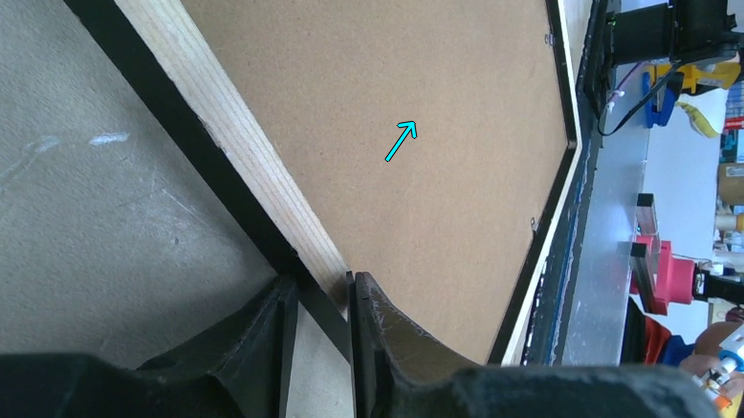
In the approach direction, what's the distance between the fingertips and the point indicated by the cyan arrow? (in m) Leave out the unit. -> 0.081
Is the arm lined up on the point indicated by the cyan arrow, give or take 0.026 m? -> no
